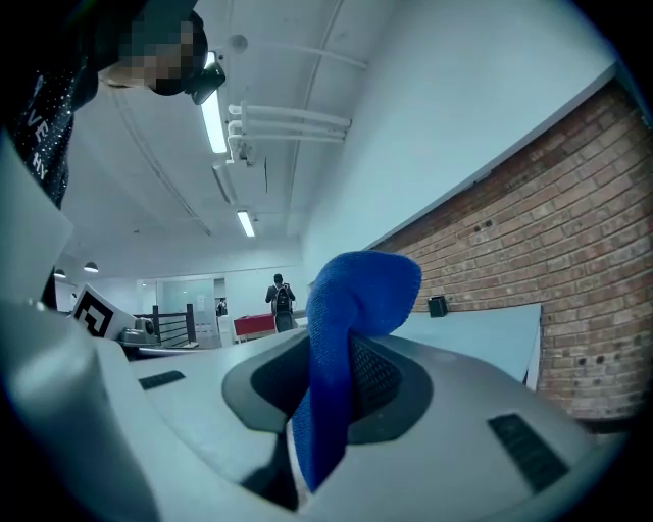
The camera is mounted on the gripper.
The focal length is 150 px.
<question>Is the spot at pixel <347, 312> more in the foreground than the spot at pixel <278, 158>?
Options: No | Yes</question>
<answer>Yes</answer>
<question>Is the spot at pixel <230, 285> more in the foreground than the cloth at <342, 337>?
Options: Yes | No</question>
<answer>No</answer>
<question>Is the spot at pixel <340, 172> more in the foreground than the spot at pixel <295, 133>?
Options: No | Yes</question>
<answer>No</answer>
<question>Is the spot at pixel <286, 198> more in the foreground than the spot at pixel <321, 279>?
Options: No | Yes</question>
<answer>No</answer>
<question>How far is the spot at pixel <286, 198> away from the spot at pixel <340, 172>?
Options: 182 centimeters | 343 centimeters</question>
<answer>182 centimeters</answer>
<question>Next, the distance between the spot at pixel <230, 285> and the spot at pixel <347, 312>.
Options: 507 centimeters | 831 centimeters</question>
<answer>507 centimeters</answer>
